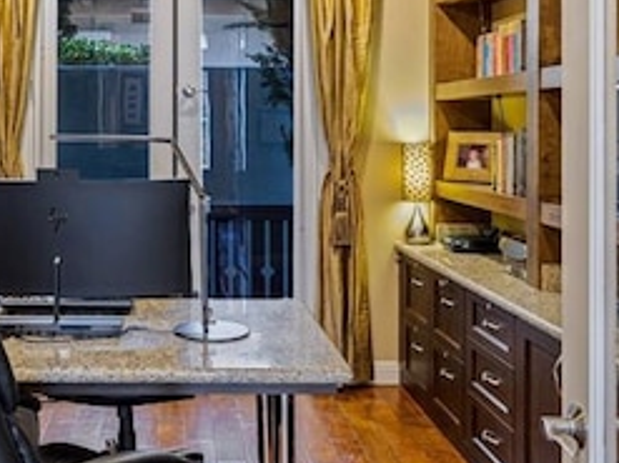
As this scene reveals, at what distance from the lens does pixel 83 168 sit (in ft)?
16.4

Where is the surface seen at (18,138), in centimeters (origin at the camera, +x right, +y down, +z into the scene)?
(-158, -50, 468)

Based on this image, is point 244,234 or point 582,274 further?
point 244,234

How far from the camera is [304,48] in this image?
501cm

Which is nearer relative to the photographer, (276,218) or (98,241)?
(98,241)

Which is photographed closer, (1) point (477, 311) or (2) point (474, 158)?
(1) point (477, 311)

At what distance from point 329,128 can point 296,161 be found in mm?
313

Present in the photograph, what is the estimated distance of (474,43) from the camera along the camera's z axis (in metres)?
4.95

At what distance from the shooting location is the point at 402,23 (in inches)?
197

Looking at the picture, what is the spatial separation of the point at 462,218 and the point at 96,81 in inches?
83.8

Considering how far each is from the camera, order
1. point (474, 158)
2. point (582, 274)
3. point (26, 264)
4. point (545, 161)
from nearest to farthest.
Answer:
point (582, 274) < point (26, 264) < point (545, 161) < point (474, 158)

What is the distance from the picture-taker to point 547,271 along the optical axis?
363 centimetres

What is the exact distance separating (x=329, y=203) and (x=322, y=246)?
236 millimetres

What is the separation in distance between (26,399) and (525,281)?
7.26ft

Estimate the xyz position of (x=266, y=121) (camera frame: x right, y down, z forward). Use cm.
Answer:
(-25, -63, 509)

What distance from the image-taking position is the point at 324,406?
4.69 metres

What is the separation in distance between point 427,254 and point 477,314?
2.61ft

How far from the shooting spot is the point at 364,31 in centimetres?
485

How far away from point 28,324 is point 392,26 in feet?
9.91

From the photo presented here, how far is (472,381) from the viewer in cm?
391

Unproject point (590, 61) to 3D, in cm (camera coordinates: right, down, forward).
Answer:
(40, -25, 136)

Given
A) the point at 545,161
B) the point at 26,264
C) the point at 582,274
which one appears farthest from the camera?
the point at 545,161

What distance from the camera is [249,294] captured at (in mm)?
5285
